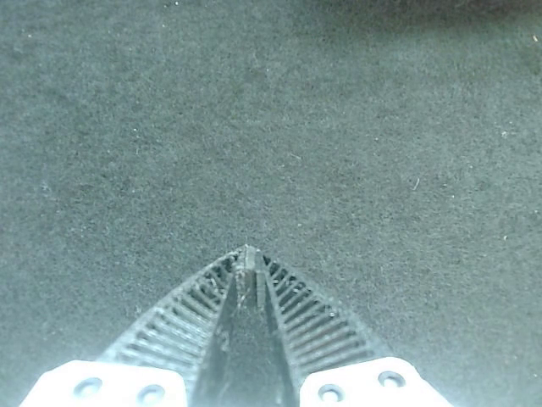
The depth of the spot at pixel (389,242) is 0.141 m.
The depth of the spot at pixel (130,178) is 0.156 m.
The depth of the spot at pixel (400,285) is 0.139 m.
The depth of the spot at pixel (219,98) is 0.156 m.
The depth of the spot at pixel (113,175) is 0.157 m.
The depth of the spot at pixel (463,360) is 0.134 m.
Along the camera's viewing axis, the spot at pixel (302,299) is 0.103 m out.
